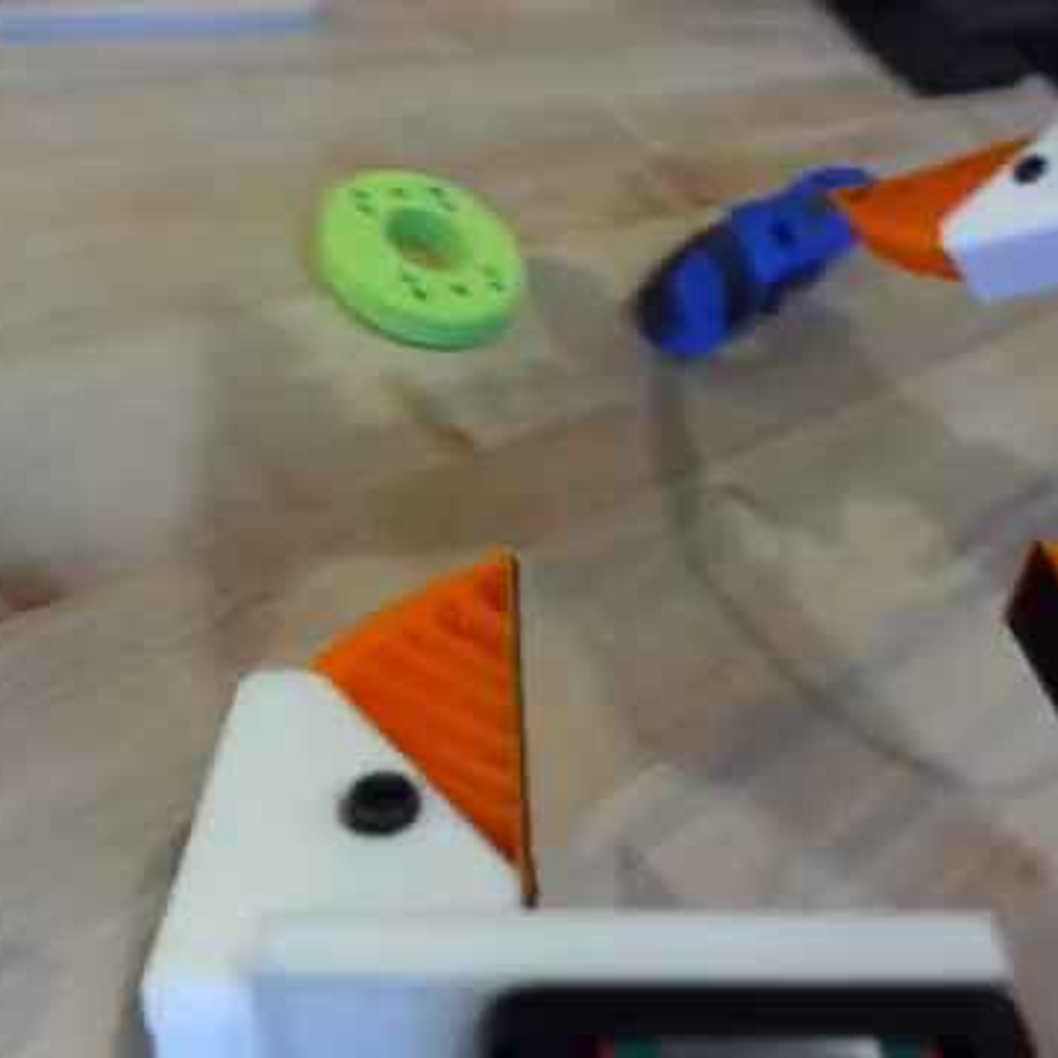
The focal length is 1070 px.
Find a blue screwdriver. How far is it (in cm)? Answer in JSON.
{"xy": [750, 263], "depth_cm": 50.5}
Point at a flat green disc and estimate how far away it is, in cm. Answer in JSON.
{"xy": [424, 251], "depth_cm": 47.0}
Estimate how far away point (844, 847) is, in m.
0.381
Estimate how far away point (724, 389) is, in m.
0.501
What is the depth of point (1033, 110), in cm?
84.9
